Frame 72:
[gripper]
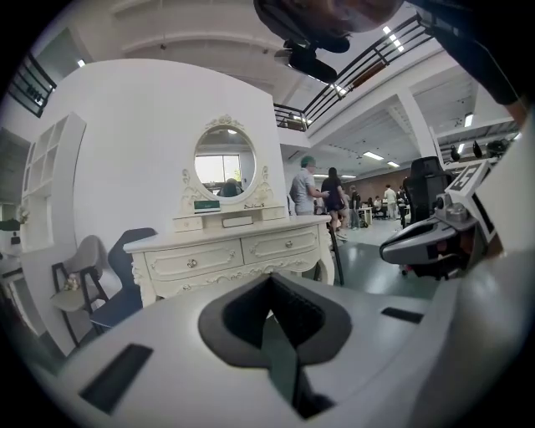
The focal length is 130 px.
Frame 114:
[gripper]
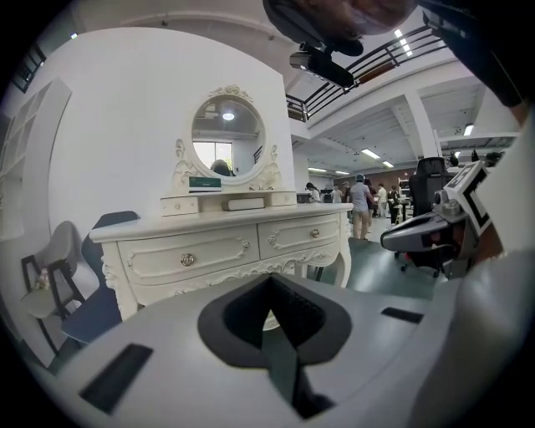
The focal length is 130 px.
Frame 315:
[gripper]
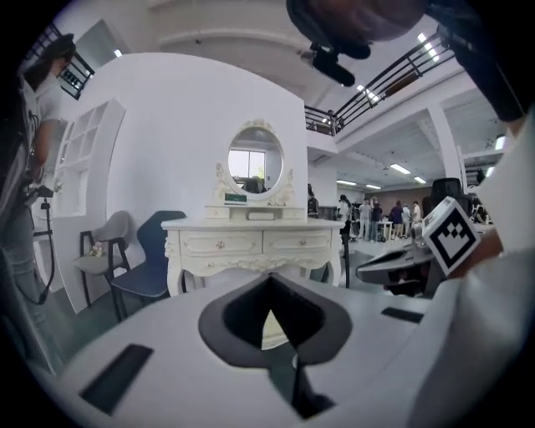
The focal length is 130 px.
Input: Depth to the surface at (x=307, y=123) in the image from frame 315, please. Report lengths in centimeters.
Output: I'd estimate 239.4 cm.
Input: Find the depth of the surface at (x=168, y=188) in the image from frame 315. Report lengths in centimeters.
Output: 73.0 cm from the camera.
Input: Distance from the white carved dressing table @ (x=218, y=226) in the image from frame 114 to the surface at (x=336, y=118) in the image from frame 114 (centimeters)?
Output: My estimate is 282.3 cm.
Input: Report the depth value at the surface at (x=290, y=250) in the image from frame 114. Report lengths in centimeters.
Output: Maybe 39.5 cm.
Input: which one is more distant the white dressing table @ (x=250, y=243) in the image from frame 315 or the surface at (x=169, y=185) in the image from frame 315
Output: The surface at (x=169, y=185) in the image from frame 315 is deeper.
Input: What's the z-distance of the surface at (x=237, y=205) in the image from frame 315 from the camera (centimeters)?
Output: Roughly 76.0 cm.
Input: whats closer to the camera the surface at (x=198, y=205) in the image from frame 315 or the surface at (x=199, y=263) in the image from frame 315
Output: The surface at (x=199, y=263) in the image from frame 315, I think.
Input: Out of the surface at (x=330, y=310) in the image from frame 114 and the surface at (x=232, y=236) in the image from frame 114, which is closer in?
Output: That would be the surface at (x=330, y=310) in the image from frame 114.
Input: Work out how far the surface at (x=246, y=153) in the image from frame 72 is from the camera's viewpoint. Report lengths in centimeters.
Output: Depth: 83.1 cm.
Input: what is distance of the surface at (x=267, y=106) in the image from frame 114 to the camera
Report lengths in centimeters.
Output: Its depth is about 68.4 cm.
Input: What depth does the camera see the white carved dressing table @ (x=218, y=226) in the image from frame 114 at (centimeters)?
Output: The white carved dressing table @ (x=218, y=226) in the image from frame 114 sits about 28.7 cm away.
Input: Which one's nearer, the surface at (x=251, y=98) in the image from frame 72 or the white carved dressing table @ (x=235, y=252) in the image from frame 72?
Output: Looks like the white carved dressing table @ (x=235, y=252) in the image from frame 72.
